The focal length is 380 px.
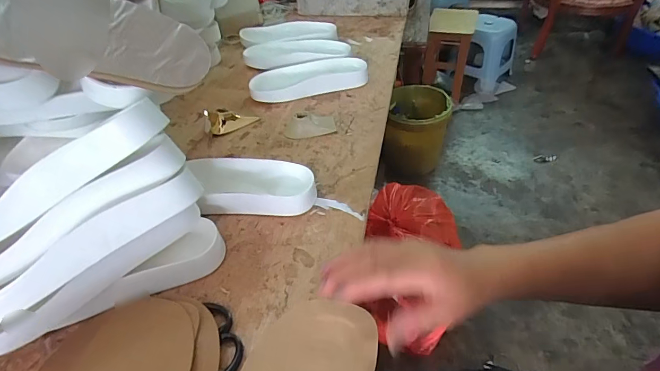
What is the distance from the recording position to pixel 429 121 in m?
1.401

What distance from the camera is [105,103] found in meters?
0.386

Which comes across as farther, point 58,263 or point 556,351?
point 556,351

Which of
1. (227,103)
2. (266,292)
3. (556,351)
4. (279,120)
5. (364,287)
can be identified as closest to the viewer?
(364,287)

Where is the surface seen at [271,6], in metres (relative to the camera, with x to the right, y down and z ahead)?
(-0.166, -0.512, 1.083)

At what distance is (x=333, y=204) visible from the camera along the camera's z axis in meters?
0.507

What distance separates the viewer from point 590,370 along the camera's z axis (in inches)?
39.09

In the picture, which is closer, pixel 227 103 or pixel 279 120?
pixel 279 120

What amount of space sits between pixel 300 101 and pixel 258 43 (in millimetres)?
265

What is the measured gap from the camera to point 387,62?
0.828 m

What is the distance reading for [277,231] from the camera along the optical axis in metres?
0.477

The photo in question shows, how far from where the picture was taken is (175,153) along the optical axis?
403 mm

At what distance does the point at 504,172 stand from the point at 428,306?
56.18 inches

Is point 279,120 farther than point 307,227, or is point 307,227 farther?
point 279,120

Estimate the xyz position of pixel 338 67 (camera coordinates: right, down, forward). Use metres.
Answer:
(0.016, -0.233, 0.747)

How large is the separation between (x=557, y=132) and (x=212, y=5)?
1666 millimetres

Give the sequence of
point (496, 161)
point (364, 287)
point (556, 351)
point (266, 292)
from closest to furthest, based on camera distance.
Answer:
point (364, 287), point (266, 292), point (556, 351), point (496, 161)

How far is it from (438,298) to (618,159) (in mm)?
1693

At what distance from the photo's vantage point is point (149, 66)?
15.19 inches

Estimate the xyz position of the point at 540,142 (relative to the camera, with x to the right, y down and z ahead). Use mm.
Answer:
(949, -195, 1708)

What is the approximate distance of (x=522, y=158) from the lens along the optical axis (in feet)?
5.369

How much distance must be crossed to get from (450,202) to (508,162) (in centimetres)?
38.0

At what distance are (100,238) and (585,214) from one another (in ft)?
5.072
